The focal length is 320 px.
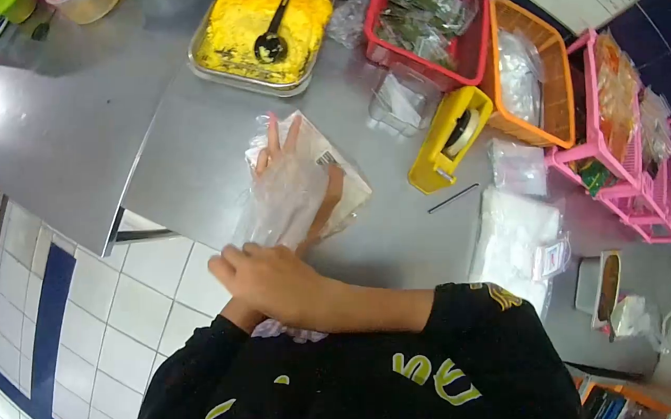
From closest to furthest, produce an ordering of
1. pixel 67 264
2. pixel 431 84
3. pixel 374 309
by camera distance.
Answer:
pixel 374 309, pixel 431 84, pixel 67 264

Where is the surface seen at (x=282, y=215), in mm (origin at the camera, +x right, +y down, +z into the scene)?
(-61, 7, 368)

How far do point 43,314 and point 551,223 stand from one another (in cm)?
218.1

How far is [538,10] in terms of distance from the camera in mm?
505

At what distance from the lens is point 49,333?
115.9cm

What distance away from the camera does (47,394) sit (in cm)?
114.3

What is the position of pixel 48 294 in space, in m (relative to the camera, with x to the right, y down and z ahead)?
(-1.477, 0.472, 1.145)

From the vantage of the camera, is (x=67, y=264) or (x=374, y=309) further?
(x=67, y=264)

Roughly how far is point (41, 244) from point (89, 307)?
16.98 inches

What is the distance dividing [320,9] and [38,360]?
223.4 centimetres

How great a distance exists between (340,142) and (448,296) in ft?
1.115

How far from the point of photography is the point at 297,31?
1.629ft

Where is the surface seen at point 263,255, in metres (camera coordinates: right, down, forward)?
(-0.066, 0.043, 0.292)

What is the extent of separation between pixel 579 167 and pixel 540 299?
0.298 meters

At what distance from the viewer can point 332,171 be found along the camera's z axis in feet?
1.427

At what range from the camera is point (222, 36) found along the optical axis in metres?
0.503

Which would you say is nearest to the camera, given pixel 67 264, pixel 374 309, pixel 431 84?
pixel 374 309

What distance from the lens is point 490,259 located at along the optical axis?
1.840 feet

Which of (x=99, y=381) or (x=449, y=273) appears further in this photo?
(x=99, y=381)

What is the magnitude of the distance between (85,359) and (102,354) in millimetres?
149

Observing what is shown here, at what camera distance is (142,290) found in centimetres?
127.5

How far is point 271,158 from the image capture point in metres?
0.404

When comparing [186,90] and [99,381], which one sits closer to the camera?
[186,90]
